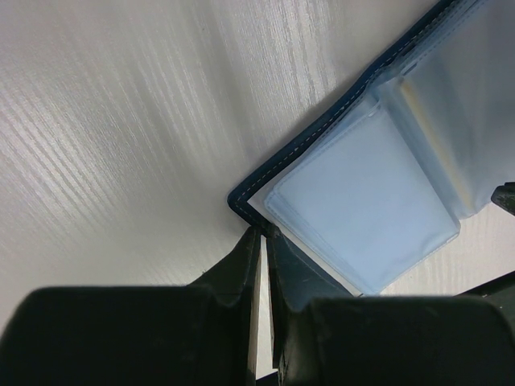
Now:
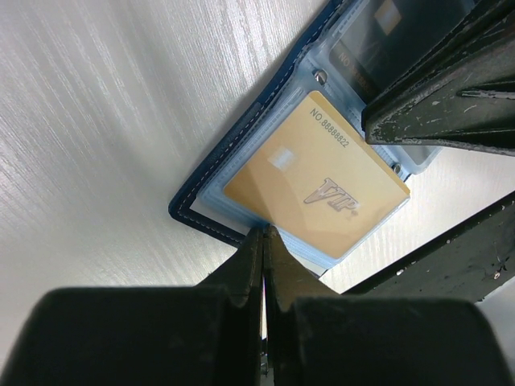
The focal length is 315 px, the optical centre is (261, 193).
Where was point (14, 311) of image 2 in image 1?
hidden
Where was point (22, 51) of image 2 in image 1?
[155, 87]
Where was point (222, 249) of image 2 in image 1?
hidden
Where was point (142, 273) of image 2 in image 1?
hidden
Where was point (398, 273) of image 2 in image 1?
hidden
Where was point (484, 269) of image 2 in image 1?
out of view
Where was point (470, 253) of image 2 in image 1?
out of view
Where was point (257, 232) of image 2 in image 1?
on the gripper
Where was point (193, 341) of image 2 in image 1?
on the gripper
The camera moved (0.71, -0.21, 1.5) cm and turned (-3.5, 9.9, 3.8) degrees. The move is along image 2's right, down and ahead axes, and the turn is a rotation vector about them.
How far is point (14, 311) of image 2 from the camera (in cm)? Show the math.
Same point in image 1: hidden, so can't triangulate
Estimated depth ≈ 12.3 cm
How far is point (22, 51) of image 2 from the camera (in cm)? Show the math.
Same point in image 1: (155, 87)
Lens distortion: small
With the camera's turn undone = (155, 87) rotated by (3.5, -9.9, -3.8) degrees = (78, 65)
Parallax in x = 78 − 22 = 56 px
Pixels from centre = 78 − 261 = -183 px
Depth = (focal length × move right − pixels from centre × move ahead) ÷ parallax = (315 × 0.71 − (-183) × 1.5) ÷ 56 = (223.65 − (-274.5)) ÷ 56 = 498.15 ÷ 56 = 8.9 cm
